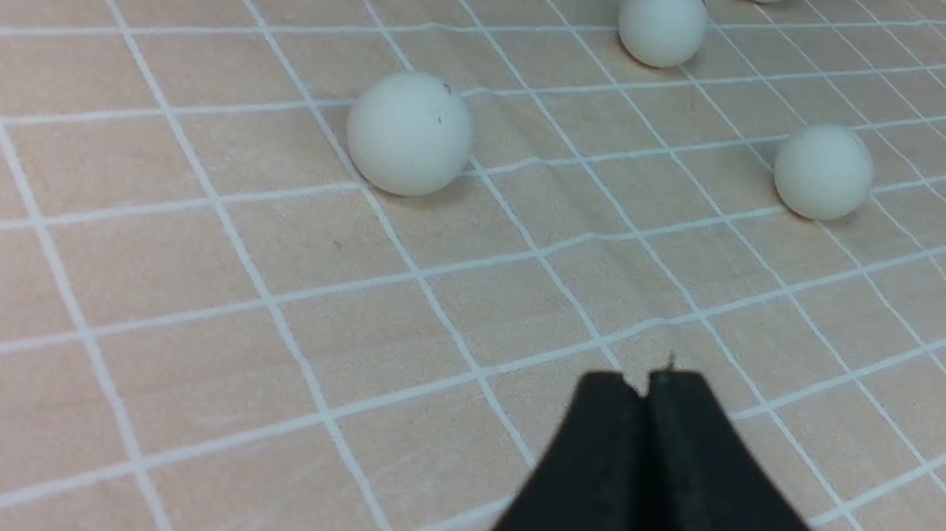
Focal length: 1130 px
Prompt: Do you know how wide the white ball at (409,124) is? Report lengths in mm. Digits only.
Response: 38

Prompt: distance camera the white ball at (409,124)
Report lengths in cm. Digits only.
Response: 33.8

